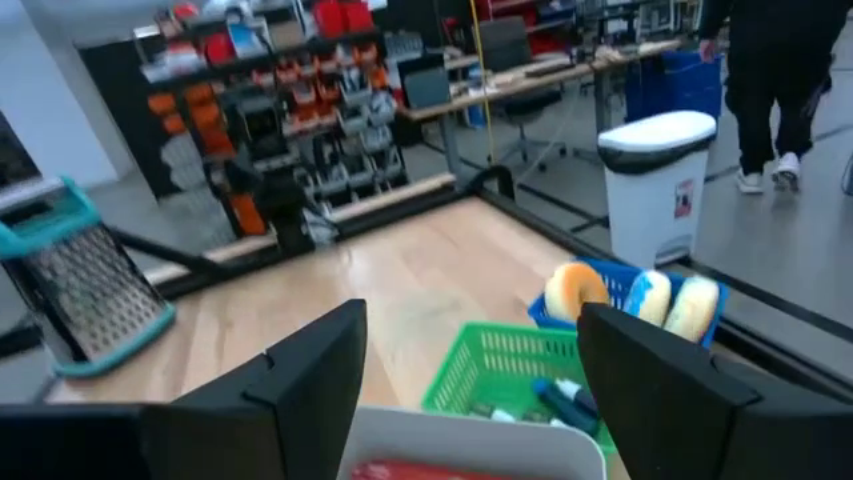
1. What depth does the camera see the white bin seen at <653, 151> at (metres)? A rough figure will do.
Close to 1.60m.
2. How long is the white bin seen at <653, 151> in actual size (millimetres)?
About 630mm.
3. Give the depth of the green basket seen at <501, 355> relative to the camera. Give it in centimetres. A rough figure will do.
Maybe 42cm.
